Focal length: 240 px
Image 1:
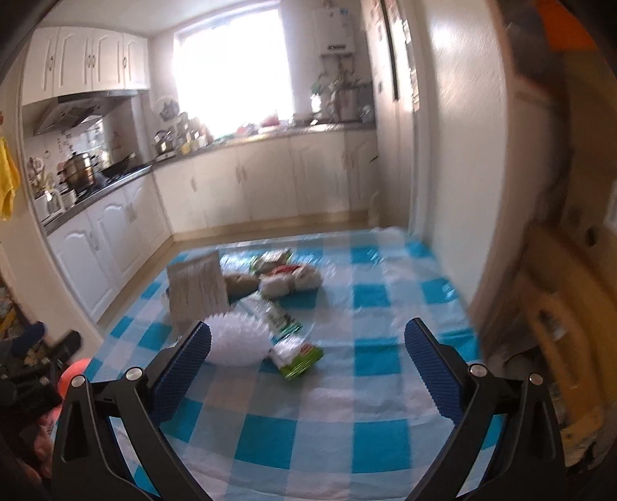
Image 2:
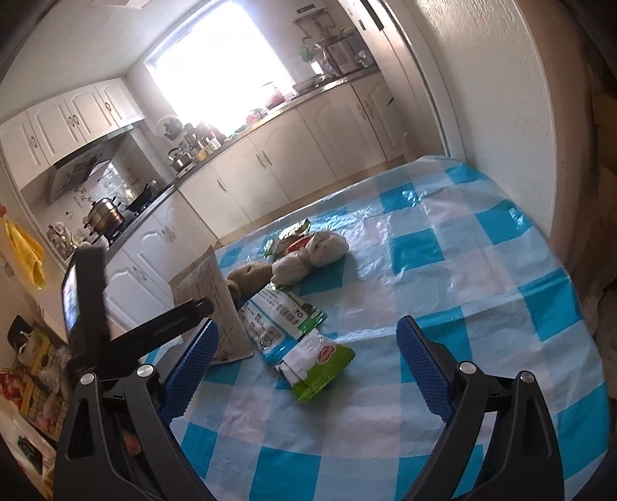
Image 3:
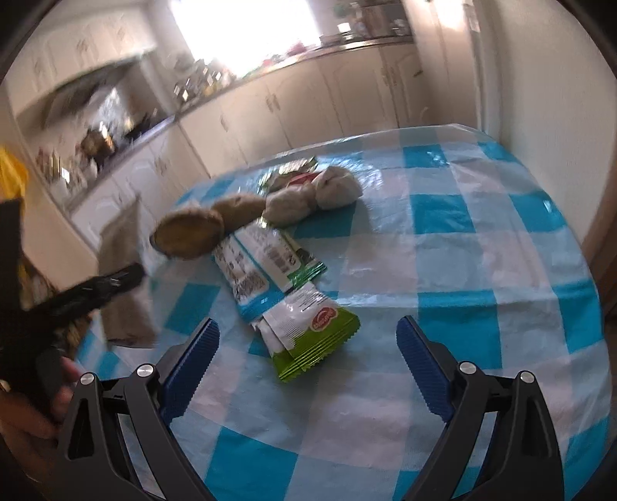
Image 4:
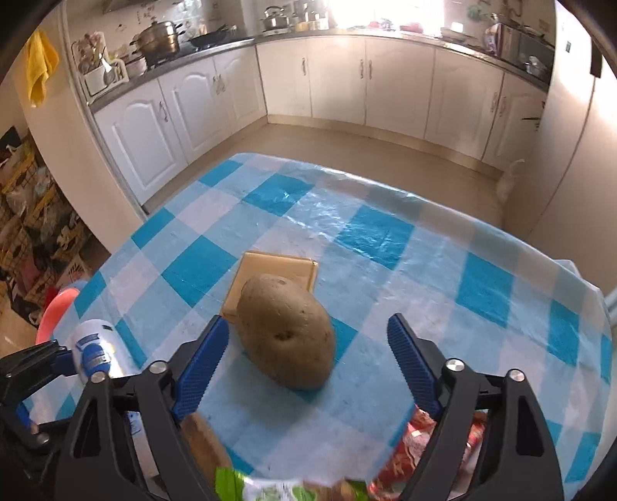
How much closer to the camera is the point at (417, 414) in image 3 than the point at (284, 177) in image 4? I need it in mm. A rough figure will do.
152 mm
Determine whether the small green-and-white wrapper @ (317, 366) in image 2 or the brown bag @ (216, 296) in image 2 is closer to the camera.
the small green-and-white wrapper
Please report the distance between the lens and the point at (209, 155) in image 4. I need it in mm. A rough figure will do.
approx. 1415 mm
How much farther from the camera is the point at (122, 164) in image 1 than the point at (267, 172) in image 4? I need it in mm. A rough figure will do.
1149 mm
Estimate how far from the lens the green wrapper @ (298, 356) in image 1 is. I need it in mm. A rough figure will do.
approx. 249 mm
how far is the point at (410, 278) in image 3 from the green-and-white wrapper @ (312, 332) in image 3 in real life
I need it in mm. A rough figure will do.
approx. 81 mm
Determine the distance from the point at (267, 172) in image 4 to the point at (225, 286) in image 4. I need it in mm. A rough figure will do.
approx. 151 mm
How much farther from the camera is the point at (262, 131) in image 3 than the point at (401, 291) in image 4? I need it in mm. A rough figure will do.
1420 mm
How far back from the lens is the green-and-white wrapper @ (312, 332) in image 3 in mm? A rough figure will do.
approx. 138 mm
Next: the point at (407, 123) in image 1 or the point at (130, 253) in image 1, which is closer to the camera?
the point at (407, 123) in image 1
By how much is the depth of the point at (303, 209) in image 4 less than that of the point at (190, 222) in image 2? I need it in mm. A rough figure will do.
1645 mm
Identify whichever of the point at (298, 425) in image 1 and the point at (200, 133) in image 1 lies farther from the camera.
the point at (200, 133) in image 1
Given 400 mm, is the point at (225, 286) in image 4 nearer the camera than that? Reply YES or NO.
YES
